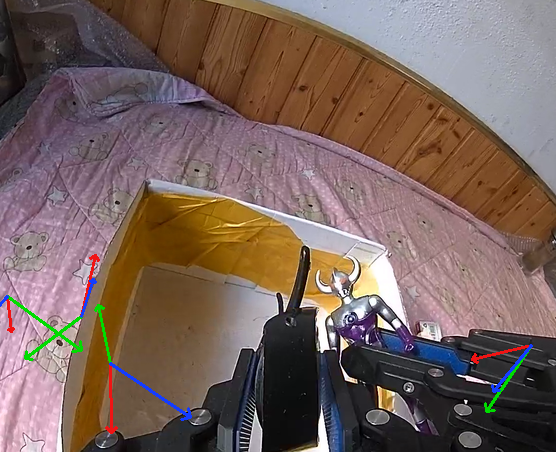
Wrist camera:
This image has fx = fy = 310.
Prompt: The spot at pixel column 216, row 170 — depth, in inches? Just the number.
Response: 17.7

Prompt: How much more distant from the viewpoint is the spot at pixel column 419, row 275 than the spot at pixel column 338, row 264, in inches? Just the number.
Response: 6.8

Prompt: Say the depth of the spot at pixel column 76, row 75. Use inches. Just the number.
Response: 15.2

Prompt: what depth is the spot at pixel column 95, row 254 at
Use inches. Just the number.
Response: 11.6

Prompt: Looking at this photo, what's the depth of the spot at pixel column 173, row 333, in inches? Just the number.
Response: 10.6

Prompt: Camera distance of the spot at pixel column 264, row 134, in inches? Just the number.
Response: 22.3

